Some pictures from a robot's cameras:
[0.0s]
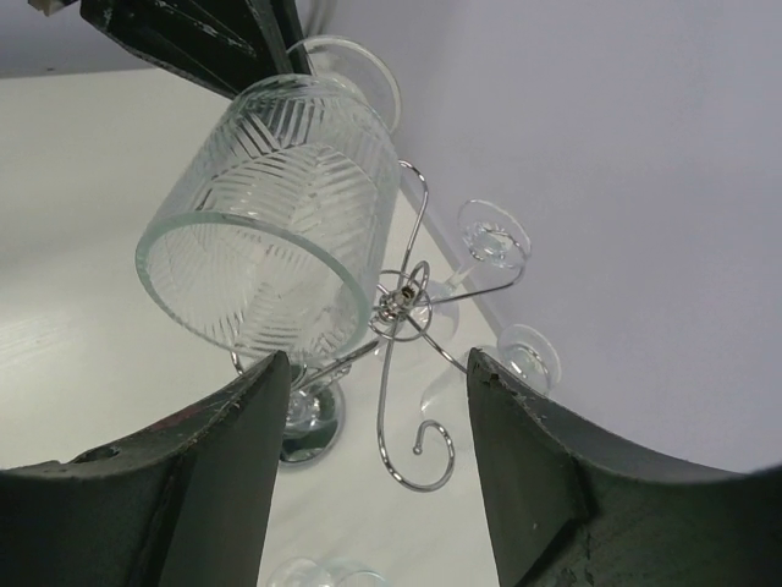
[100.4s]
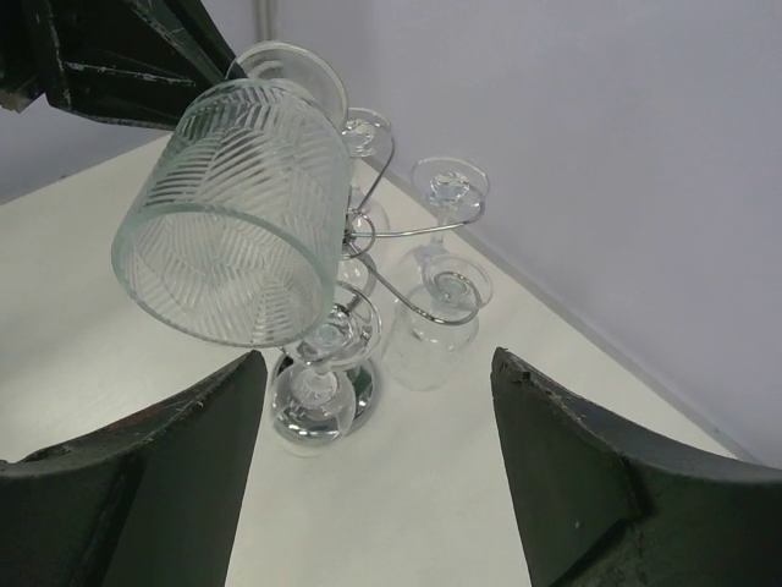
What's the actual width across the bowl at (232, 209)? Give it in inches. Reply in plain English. The bowl at (232, 209) measures 2.6 inches across.
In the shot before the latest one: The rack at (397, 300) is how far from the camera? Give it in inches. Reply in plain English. The rack at (397, 300) sits 13.2 inches from the camera.
